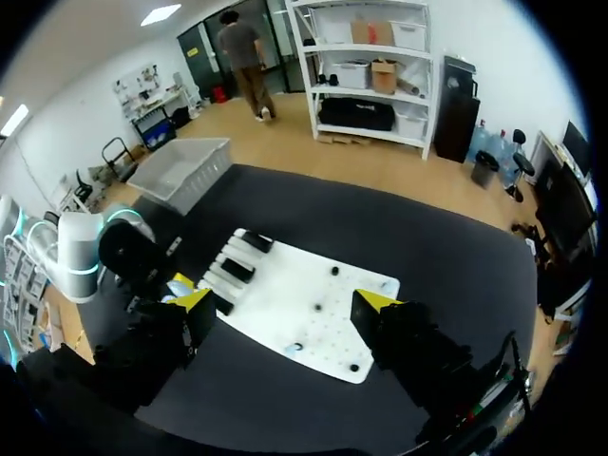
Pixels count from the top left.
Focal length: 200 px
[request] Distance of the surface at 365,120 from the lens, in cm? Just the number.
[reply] 163.8
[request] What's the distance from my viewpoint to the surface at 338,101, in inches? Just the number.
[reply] 67.4
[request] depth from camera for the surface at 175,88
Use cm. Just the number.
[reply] 308.0
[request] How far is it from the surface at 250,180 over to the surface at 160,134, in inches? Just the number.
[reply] 140.9
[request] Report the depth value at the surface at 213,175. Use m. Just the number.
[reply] 0.492
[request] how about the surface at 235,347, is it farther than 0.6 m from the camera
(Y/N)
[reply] N.
